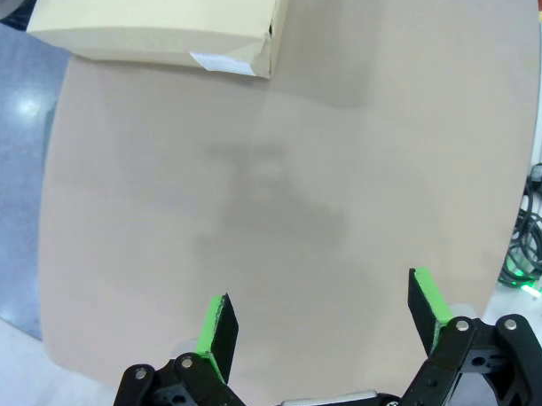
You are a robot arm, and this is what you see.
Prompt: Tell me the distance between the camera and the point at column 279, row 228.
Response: It's about 33.1cm away.

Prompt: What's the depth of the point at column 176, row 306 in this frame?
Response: The depth is 34.2cm.

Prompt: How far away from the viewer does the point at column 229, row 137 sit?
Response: It's 31.9cm away.

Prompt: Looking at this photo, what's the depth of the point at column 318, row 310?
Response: The camera is 34.3cm from the point at column 318, row 310.

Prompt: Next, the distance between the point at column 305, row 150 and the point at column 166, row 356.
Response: My estimate is 29.6cm.

